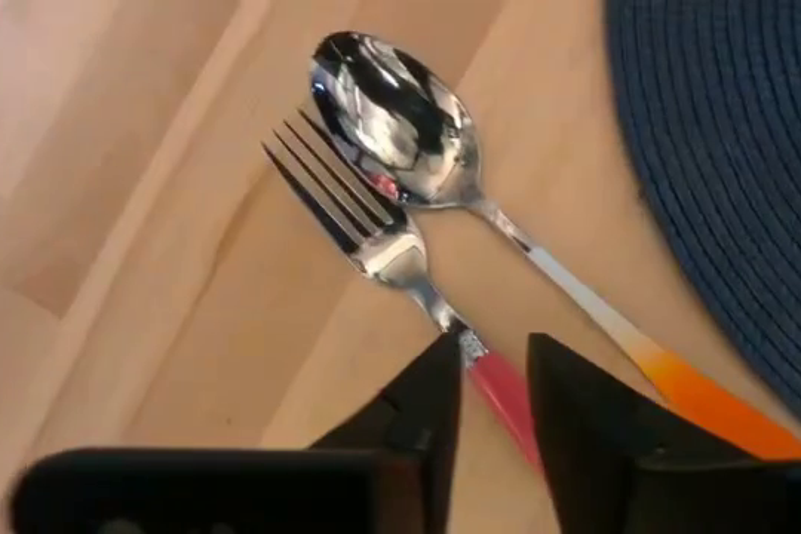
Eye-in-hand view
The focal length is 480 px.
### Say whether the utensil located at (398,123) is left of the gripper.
yes

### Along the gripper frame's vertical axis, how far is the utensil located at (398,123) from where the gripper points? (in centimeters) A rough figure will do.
up by 5

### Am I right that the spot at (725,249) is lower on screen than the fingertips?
no

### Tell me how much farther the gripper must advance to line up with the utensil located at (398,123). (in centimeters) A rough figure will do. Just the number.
8

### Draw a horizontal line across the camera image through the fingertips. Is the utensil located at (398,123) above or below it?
above

